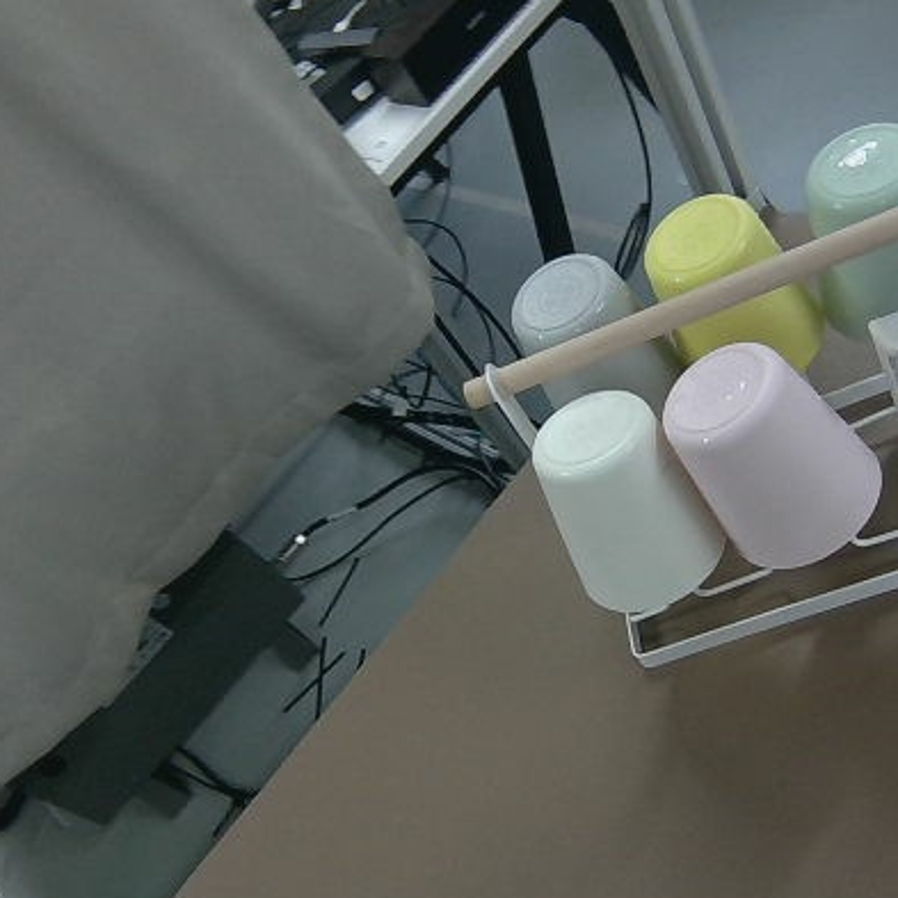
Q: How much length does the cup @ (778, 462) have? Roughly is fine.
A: About 10cm.
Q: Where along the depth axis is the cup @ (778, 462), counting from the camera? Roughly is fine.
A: Somewhere near 44cm.
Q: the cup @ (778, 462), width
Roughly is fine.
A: Looks like 6cm.
